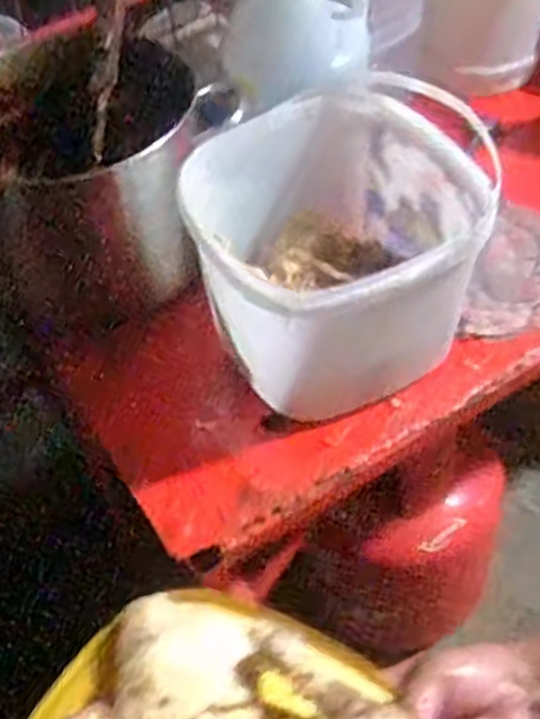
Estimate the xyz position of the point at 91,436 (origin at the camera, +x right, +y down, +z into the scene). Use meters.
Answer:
(-0.205, 0.088, 0.924)

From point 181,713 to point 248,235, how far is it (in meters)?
0.500

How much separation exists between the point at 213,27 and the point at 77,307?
39.4cm

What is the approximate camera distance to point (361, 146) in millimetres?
745

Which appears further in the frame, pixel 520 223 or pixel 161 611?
pixel 520 223

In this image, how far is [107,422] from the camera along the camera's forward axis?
92.1cm

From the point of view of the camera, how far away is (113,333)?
34.50 inches

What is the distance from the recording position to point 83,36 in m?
0.812

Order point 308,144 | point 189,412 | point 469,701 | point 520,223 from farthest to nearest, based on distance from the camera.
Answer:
point 189,412 > point 520,223 > point 308,144 > point 469,701

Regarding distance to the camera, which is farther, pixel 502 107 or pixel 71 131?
pixel 502 107

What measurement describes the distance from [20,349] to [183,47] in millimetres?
442

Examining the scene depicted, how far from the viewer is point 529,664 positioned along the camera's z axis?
46.1cm

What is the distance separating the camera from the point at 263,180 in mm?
763

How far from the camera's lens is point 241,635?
44.7 cm

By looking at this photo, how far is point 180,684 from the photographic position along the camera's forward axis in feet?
1.352

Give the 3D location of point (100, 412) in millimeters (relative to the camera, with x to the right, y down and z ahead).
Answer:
(-193, 61, 916)

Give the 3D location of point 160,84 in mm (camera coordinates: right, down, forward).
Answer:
(-106, -261, 796)

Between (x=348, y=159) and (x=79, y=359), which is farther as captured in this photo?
(x=79, y=359)

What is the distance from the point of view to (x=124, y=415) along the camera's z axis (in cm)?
91.7

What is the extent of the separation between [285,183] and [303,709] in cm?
48.6

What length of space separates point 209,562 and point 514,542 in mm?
923

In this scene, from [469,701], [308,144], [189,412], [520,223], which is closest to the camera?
[469,701]

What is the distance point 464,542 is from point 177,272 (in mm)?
515
